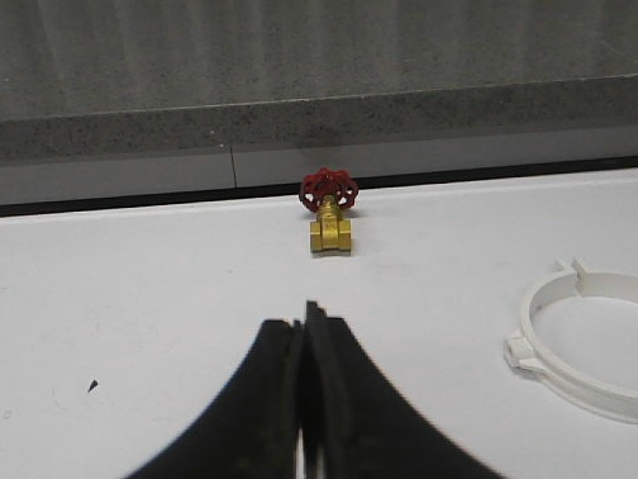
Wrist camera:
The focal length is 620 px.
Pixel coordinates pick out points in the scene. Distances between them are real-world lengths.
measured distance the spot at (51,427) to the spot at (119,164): 270 millimeters.
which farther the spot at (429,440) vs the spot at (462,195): The spot at (462,195).
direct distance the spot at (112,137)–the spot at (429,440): 531 millimeters.
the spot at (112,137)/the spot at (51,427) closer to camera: The spot at (51,427).
